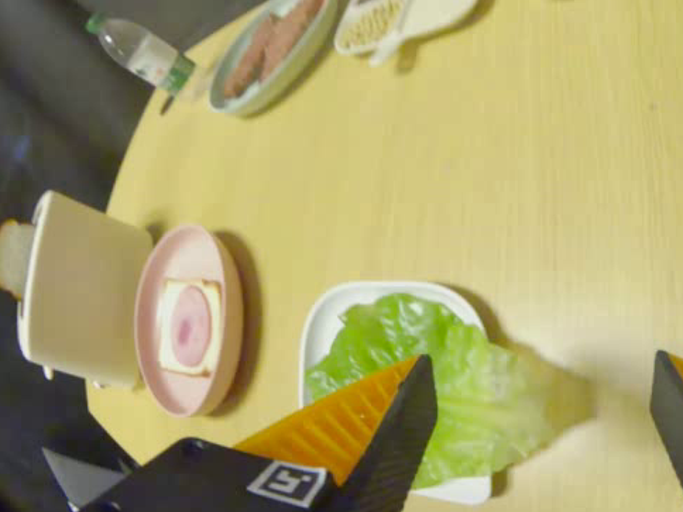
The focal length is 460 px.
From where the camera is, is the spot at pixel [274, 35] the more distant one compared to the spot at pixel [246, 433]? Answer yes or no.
yes
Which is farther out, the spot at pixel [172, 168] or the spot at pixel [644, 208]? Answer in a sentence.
Of the spot at pixel [172, 168] and the spot at pixel [644, 208], the one farther from the camera is the spot at pixel [172, 168].
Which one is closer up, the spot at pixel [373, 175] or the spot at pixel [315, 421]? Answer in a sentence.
Depth-wise, of the spot at pixel [373, 175] and the spot at pixel [315, 421], the nearer is the spot at pixel [315, 421].
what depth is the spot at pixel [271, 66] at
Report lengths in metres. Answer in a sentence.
The spot at pixel [271, 66] sits 0.495 m from the camera.
